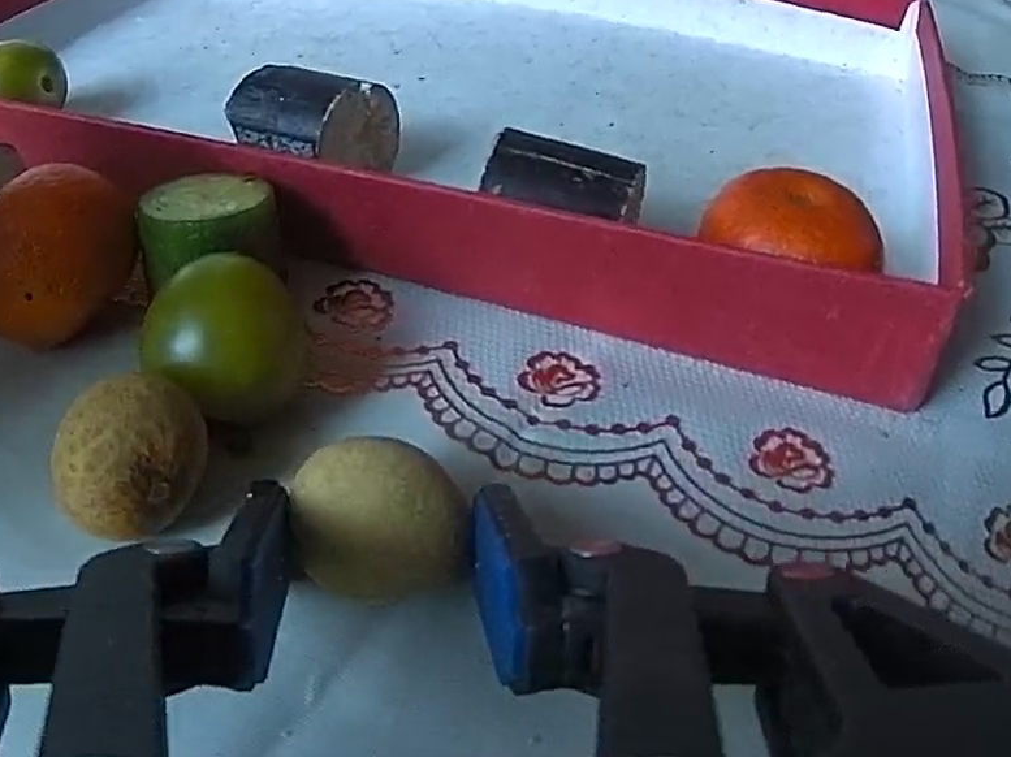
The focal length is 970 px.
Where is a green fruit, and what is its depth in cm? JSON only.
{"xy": [224, 329], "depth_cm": 18.5}
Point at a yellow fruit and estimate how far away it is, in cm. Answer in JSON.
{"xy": [130, 441], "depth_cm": 16.8}
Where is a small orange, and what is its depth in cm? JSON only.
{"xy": [51, 247], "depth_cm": 20.7}
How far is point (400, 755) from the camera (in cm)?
13.8
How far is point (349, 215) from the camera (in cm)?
22.4
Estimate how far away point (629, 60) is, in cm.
33.0
